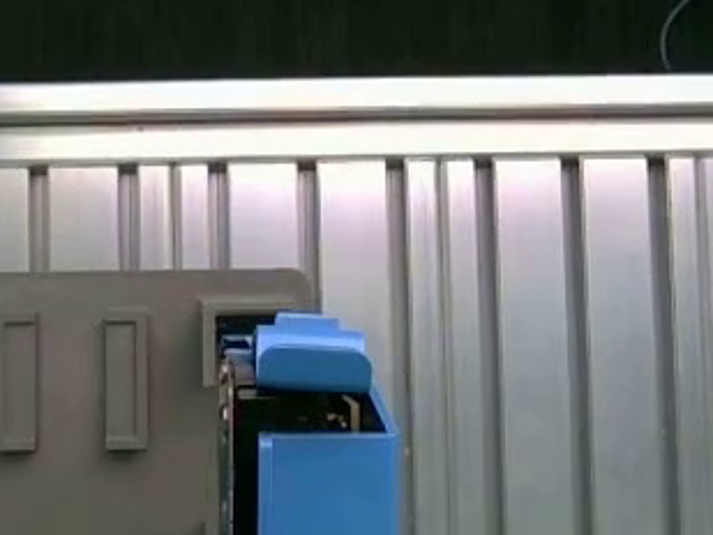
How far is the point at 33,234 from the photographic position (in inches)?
15.24

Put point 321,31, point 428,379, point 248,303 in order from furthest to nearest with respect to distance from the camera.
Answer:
point 321,31 > point 428,379 > point 248,303

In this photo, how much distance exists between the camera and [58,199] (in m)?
0.39

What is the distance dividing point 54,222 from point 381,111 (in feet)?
0.50

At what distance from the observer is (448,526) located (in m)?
0.41

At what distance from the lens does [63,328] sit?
377 millimetres

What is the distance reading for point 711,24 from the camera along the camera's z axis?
1319 mm

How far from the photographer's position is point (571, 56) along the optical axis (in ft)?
4.21

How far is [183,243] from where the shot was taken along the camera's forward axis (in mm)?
396

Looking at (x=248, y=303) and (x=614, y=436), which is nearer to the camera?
(x=248, y=303)

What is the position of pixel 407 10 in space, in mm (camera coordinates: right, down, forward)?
(66, -348, 1247)

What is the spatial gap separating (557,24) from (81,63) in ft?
2.12

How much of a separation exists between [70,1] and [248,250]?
910 millimetres

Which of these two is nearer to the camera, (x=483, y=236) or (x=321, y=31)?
(x=483, y=236)

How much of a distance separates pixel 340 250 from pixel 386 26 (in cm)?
89.3

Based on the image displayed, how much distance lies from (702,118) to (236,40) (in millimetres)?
869

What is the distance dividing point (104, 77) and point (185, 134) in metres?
0.85

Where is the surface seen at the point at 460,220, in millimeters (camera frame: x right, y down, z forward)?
(45, -21, 417)

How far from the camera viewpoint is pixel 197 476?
0.39 meters

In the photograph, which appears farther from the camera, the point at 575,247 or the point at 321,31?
the point at 321,31

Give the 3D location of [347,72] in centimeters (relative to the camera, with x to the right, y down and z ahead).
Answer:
(-1.5, -26.3, 123.4)

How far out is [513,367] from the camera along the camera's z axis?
41.9 centimetres

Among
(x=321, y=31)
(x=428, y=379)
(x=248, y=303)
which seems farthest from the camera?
(x=321, y=31)
